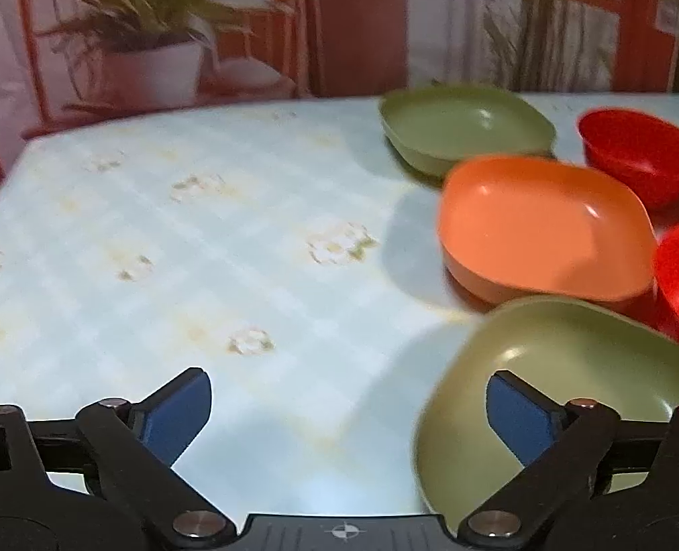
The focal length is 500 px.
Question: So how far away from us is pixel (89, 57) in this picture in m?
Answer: 0.578 metres

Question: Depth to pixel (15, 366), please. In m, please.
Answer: 0.284 metres

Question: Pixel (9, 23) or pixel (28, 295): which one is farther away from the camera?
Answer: Pixel (9, 23)

